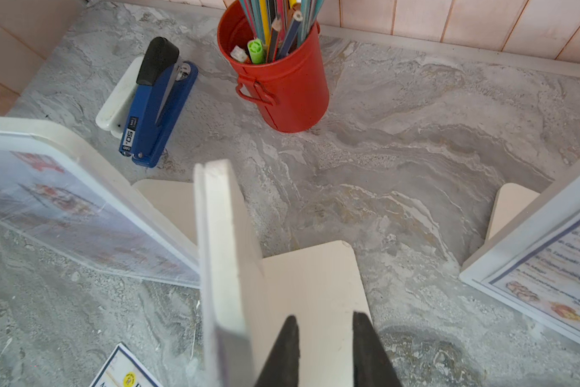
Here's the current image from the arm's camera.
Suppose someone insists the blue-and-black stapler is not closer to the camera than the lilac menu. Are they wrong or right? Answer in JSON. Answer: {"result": "right"}
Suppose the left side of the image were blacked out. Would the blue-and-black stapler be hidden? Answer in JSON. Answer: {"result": "yes"}
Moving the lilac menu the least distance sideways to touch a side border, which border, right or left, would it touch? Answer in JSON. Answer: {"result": "left"}
